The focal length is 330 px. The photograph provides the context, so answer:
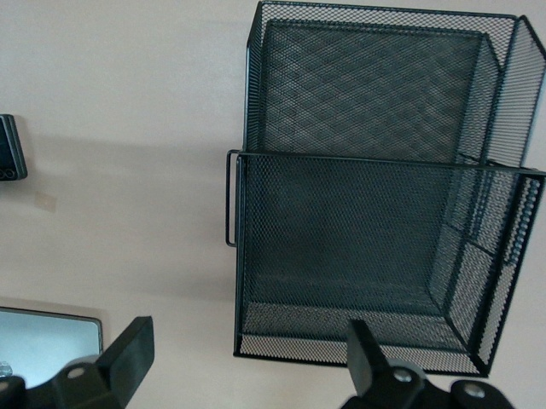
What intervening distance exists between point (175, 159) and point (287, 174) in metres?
0.15

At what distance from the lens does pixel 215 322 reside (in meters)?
0.49

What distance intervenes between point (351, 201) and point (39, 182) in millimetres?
418

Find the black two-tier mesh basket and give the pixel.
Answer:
(375, 196)

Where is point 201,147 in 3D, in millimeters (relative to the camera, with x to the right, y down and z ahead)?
(-93, -74, 419)

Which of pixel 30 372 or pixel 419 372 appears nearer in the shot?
pixel 419 372

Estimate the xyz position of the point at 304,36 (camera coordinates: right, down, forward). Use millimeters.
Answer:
(34, -195, 376)

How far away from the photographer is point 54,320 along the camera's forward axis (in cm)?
49.5

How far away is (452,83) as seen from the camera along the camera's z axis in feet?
1.25

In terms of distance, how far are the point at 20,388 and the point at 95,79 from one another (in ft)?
1.30

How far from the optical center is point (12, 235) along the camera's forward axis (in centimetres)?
46.6

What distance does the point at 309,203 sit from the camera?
42.8 cm

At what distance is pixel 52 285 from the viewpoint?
1.591 ft

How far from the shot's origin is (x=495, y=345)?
0.995 ft

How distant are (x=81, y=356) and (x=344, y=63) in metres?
0.57

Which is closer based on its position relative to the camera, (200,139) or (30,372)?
(200,139)

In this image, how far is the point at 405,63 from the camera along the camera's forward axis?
1.244ft

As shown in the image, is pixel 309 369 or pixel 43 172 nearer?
pixel 43 172
